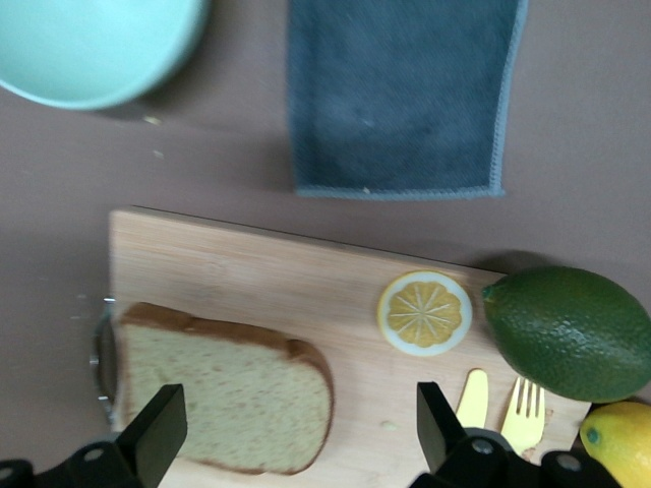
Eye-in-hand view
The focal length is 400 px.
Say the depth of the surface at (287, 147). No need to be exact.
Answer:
The photo places the surface at (287, 147) at a depth of 235 mm.
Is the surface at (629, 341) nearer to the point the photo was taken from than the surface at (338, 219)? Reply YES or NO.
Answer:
YES
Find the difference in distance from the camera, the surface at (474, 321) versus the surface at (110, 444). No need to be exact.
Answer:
Subtracting the depth of the surface at (110, 444) from that of the surface at (474, 321) gives 139 mm.
